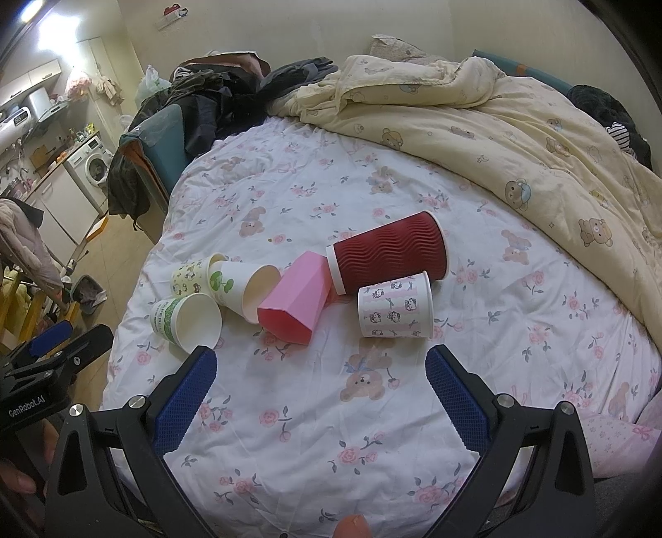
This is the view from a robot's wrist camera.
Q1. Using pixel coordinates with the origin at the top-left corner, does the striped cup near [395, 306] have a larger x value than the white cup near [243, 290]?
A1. Yes

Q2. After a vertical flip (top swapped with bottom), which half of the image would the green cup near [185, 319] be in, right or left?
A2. Left

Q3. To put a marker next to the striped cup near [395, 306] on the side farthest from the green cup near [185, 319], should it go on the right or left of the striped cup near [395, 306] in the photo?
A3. Right

